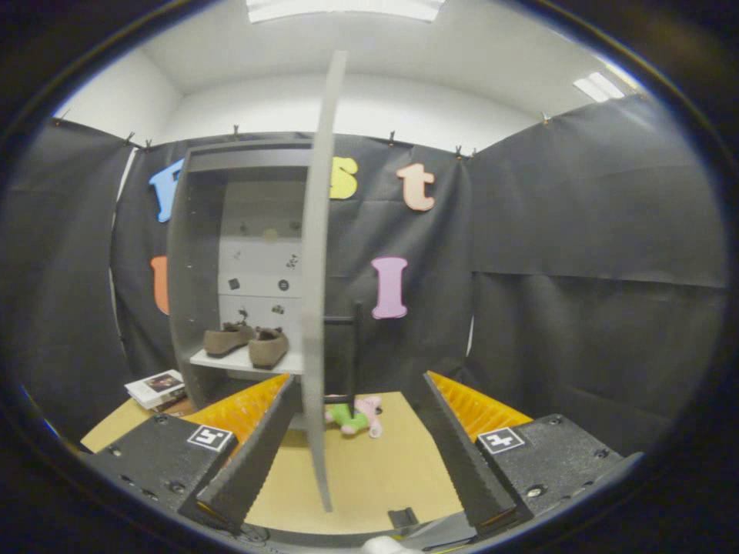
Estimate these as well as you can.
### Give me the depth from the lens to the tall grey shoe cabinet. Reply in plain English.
Looking through the camera, the tall grey shoe cabinet is about 594 millimeters away.

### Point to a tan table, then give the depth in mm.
(382, 469), 466 millimeters

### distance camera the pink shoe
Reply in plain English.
I don't see any pink shoe in this image.

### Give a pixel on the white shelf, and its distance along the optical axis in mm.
(228, 362), 521 millimeters

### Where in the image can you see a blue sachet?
I can't tell, because I don't see any blue sachet.

